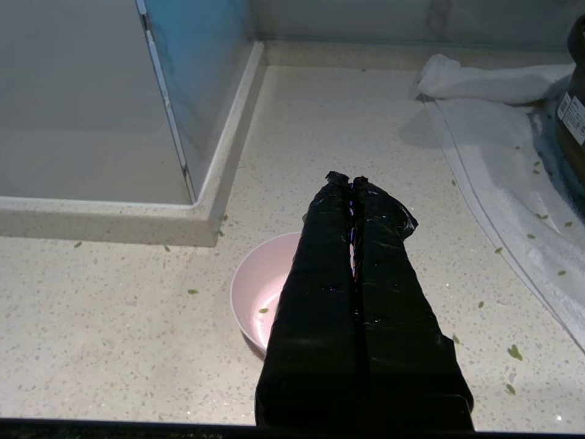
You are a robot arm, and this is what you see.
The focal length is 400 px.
Q1. For this image, determine the depth of the pink bowl at pixel [258, 289]. I need it in m.
A1. about 0.351m

Q2. Work out how far the spot at pixel [542, 191] is from the camera's viewpoint. I need it in m.
A2. about 0.447m

Q3. Next: the spot at pixel [506, 97] or the spot at pixel [491, 260], which is closer to the camera?
A3. the spot at pixel [491, 260]

Q4. I need to know: is the spot at pixel [468, 64] nearer the camera than the spot at pixel [34, 53] is? Return a boolean.
A4. false

Q5. Is the spot at pixel [573, 341] nearer the camera than the spot at pixel [104, 21] is? Return a boolean.
A5. false

